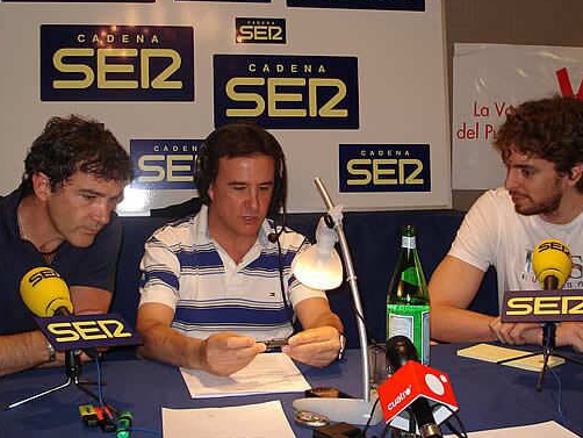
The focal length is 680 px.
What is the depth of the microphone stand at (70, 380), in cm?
153.9
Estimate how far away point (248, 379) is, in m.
1.631
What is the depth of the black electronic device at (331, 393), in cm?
149.8
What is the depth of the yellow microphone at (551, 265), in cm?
185.1
